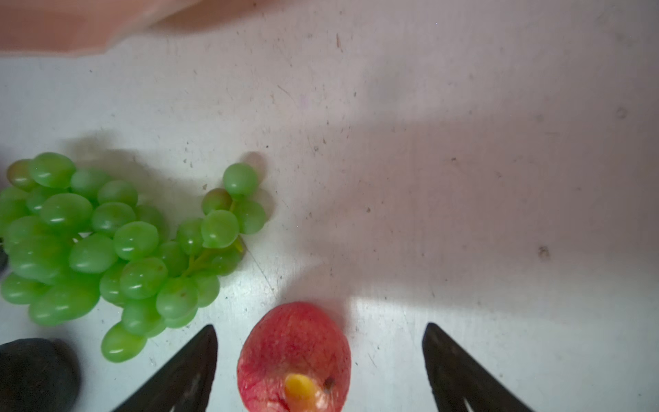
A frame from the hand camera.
Prompt: Give the straight-line distance between the red fruit and the tool tip.
Response: 0.9 inches

